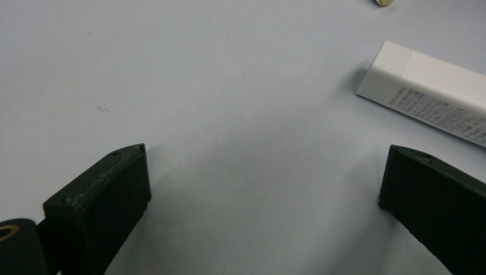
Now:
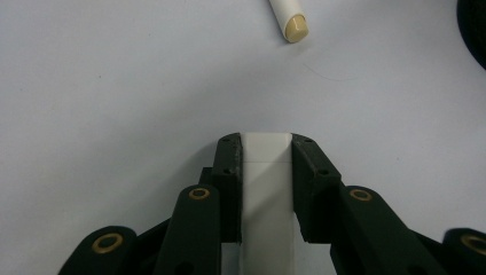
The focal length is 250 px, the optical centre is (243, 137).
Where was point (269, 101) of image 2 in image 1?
[377, 46]
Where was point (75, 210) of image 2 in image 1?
[216, 136]
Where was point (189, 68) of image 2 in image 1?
[301, 26]
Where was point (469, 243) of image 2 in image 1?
on the gripper
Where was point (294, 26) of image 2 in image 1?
out of view
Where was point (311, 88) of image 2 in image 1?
[410, 36]
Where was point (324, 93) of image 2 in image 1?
[423, 38]
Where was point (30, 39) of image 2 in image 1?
[165, 14]
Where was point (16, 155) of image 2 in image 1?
[158, 94]
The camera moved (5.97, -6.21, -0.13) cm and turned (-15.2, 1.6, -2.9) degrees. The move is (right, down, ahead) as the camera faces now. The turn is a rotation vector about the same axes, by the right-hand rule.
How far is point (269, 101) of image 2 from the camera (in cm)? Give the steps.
Match in image 1: (377, 46)
Lens distortion: small
Without the rotation = (377, 46) rotated by (15.2, -1.6, 2.9) degrees = (393, -29)
Parallax in y = -29 - 101 = -130 px
Pixels from centre = -29 - 137 = -166 px
Depth = (focal length · move down - pixels from centre · move ahead) / parallax = (250 · (-6.21) - (-166) · (-0.13)) / (-130) = (-1552.5 - 21.58) / (-130) = -1574.08 / (-130) = 12.1 cm
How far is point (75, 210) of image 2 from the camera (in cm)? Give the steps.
Match in image 1: (216, 136)
Lens distortion: small
Without the rotation = (216, 136) rotated by (15.2, -1.6, 2.9) degrees = (210, 66)
Parallax in y = 66 - 210 = -144 px
Pixels from centre = 66 - 137 = -71 px
Depth = (focal length · move down - pixels from centre · move ahead) / parallax = (250 · (-6.21) - (-71) · (-0.13)) / (-144) = (-1552.5 - 9.23) / (-144) = -1561.73 / (-144) = 10.8 cm
